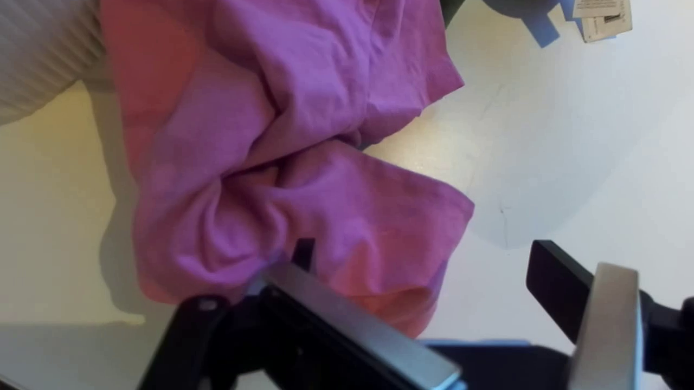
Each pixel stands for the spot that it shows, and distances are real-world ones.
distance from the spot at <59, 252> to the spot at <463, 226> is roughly 207 mm
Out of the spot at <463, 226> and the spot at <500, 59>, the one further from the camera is the spot at <500, 59>.
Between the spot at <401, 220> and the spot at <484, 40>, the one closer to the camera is the spot at <401, 220>.
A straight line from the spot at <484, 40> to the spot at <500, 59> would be 17 mm long.
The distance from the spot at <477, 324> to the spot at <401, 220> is 97 mm.
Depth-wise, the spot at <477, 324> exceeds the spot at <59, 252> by 39 mm.
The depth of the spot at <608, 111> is 280 mm.
